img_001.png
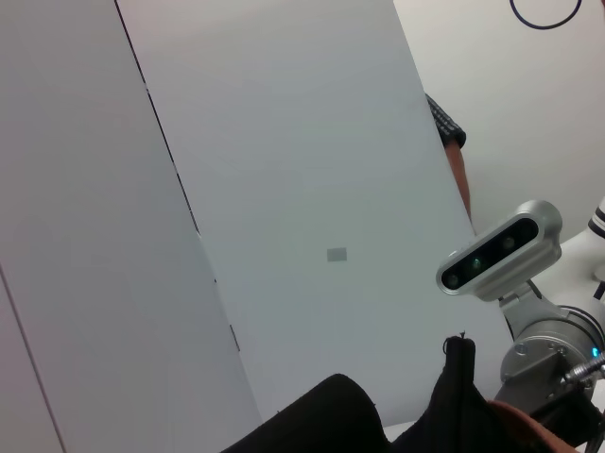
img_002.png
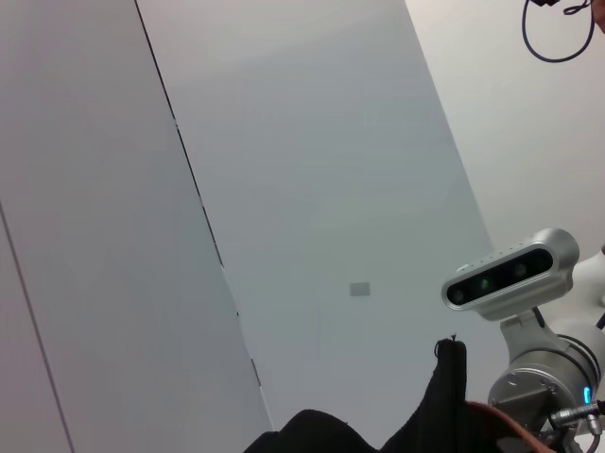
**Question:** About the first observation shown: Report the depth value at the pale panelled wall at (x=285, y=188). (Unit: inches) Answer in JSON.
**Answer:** {"answer_in": 35.3}

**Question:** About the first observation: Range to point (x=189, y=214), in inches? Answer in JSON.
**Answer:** {"answer_in": 36.4}

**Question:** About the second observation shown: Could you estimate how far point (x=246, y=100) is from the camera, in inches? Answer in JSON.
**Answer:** {"answer_in": 36.5}

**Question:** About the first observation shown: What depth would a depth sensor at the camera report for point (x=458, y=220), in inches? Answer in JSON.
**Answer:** {"answer_in": 33.6}

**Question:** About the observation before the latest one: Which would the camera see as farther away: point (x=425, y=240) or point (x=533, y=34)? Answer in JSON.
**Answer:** {"answer": "point (x=533, y=34)"}

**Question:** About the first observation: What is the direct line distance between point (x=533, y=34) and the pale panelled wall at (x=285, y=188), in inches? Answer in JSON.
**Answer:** {"answer_in": 49.0}

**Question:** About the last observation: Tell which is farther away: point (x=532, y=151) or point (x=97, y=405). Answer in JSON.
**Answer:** {"answer": "point (x=532, y=151)"}

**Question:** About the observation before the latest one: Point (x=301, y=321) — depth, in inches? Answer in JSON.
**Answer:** {"answer_in": 35.6}

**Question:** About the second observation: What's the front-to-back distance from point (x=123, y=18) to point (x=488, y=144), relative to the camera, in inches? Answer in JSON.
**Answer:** {"answer_in": 24.3}

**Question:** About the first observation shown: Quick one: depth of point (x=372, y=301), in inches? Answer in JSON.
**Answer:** {"answer_in": 34.7}

